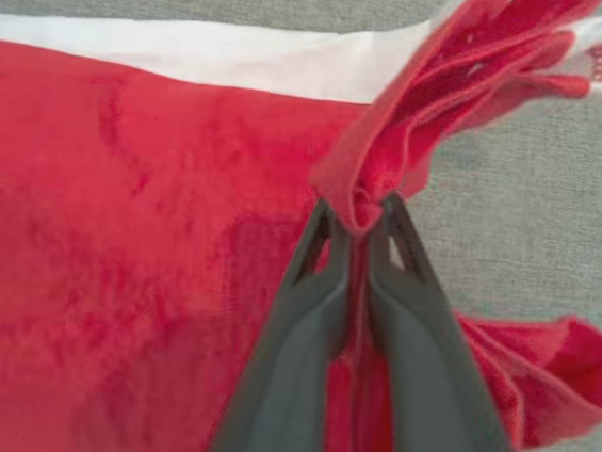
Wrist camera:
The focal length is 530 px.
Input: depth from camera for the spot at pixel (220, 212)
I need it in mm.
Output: 185
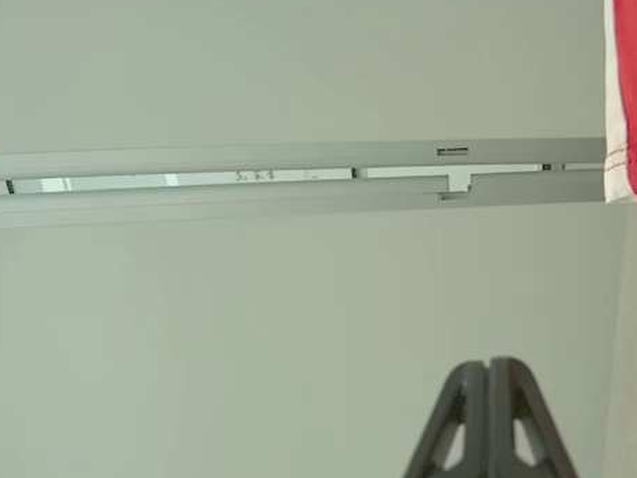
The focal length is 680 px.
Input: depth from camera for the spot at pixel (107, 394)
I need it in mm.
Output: 944
